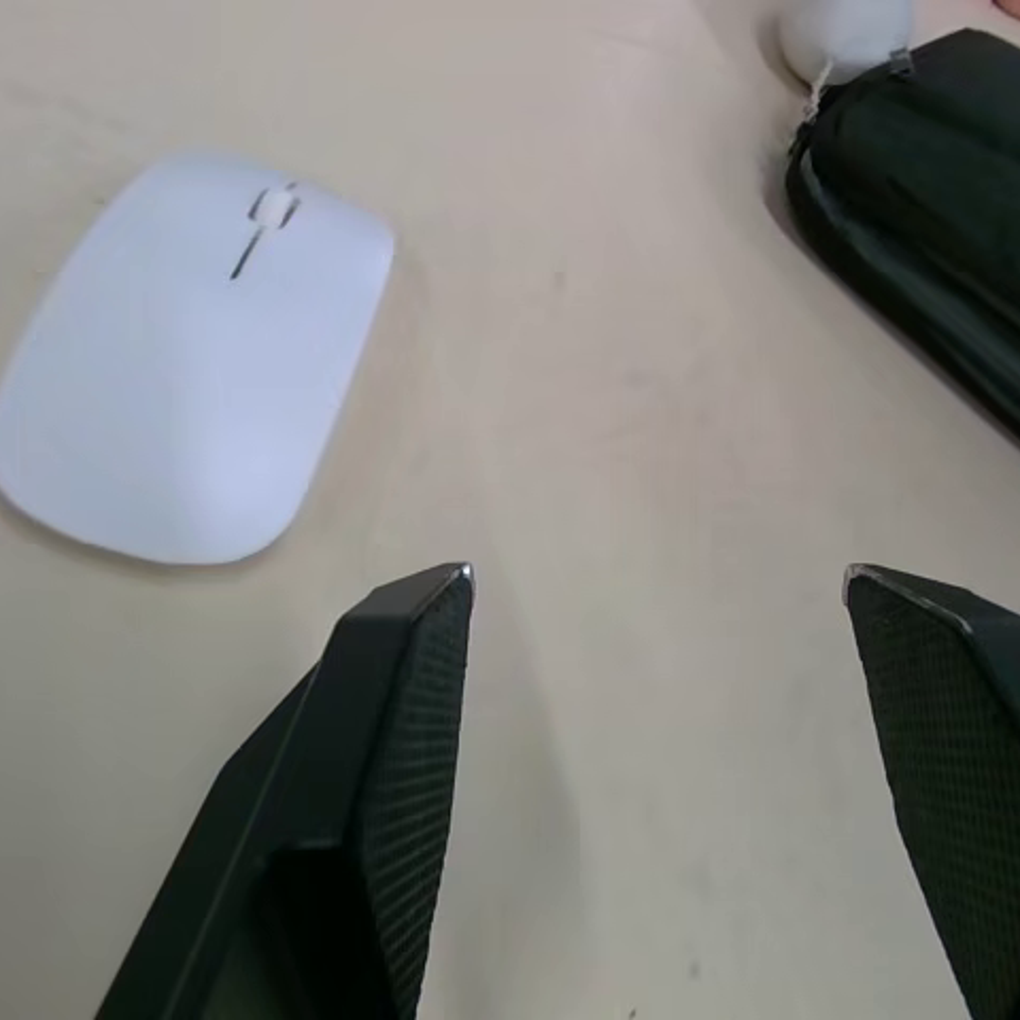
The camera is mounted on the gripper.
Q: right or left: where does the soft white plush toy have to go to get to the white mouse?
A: left
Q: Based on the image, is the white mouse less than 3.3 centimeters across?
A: no
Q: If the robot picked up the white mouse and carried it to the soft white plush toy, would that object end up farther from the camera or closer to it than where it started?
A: farther
